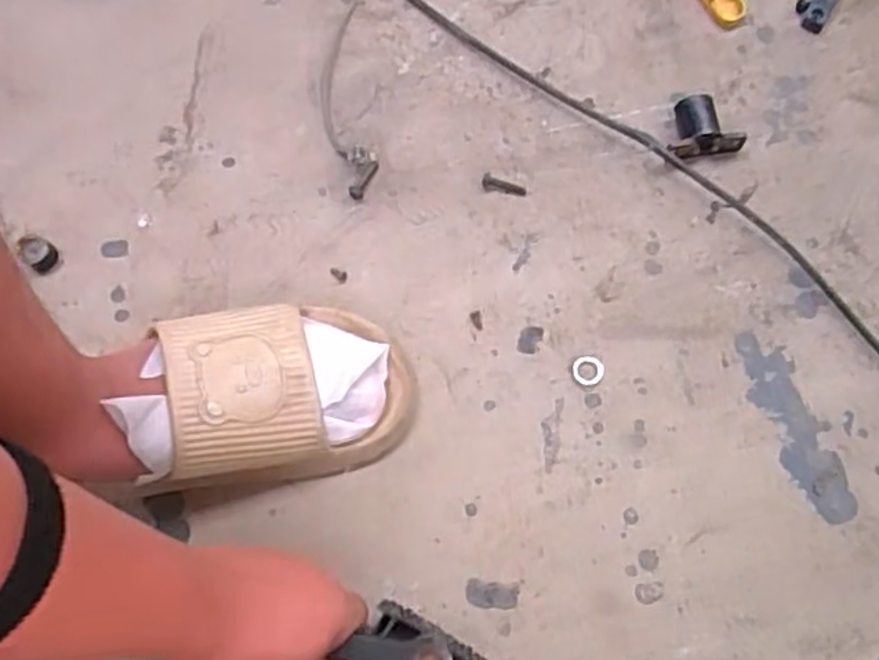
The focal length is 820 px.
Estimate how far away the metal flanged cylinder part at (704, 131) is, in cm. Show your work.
Edges: (670, 144), (745, 144)
Actual size: about 5.8 cm
Size in pixels = 745 - 670 = 75 px
Distance from the camera = focal length * actual size / size in pixels = 820 * 5.8 / 75 = 63.4 cm
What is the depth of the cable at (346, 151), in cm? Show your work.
Edges: (340, 22), (360, 201)
Actual size: about 14.1 cm
Size in pixels = sqrt((360 - 340)^2 + (201 - 22)^2) = 180 px
Distance from the camera = focal length * actual size / size in pixels = 820 * 14.1 / 180 = 64.2 cm
